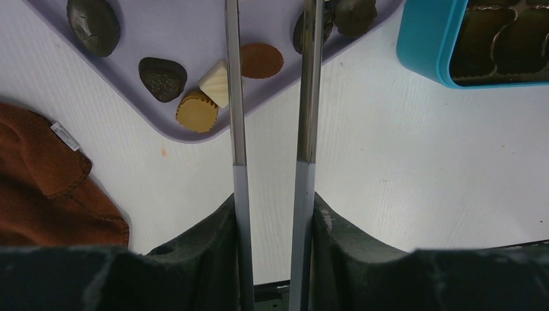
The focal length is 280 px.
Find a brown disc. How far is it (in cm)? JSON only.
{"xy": [261, 60], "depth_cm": 19.4}
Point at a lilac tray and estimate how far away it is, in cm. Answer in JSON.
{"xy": [194, 39], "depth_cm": 19.6}
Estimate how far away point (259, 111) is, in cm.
23.5
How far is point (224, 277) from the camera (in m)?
0.08
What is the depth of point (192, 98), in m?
0.20
